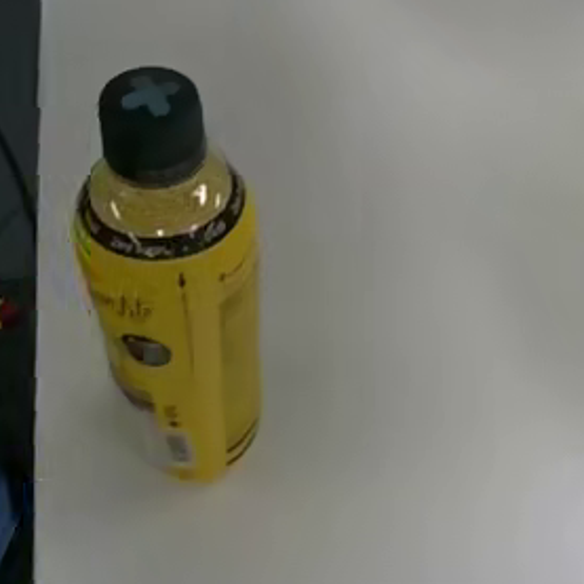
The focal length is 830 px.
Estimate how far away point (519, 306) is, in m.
0.458
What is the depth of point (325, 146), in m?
0.529
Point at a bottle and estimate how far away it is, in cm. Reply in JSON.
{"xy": [167, 249], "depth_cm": 26.0}
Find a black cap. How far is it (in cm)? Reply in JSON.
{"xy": [148, 127], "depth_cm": 23.5}
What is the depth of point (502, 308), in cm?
45.6
